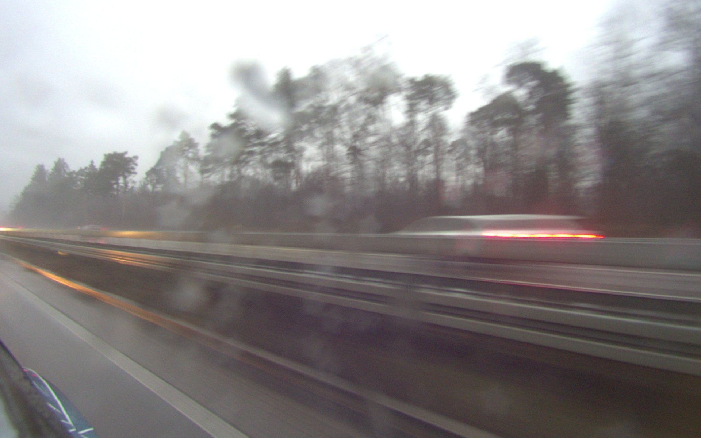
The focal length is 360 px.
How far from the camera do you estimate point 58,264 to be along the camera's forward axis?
12786mm

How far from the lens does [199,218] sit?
6379cm

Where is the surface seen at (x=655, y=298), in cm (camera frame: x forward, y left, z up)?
(302, -257, -65)

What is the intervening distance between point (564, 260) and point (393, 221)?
34.0 metres

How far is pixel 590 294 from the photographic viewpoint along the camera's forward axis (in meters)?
3.27

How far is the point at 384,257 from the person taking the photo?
402cm

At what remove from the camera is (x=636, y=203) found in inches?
319

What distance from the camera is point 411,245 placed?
3841mm

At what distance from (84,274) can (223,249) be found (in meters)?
6.00

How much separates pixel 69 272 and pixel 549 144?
2993 centimetres

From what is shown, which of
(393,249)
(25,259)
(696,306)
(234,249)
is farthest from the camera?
(25,259)

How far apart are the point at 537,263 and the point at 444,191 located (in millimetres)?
32549

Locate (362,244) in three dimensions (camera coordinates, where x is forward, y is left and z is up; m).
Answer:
(4.32, -0.20, -0.31)

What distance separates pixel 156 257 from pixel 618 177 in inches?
408

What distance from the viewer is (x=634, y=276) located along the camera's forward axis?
2800 millimetres

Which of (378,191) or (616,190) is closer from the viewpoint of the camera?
(616,190)

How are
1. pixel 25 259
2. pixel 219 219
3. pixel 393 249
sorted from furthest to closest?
pixel 219 219 → pixel 25 259 → pixel 393 249

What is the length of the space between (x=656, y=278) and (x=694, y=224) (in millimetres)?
443

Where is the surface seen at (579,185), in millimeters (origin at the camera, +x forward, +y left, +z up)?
(8947, -5765, 765)

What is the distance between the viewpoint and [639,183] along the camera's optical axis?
8.03 meters

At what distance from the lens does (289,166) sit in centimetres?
4479

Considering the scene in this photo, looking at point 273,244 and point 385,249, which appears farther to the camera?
point 273,244

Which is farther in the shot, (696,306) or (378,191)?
(378,191)
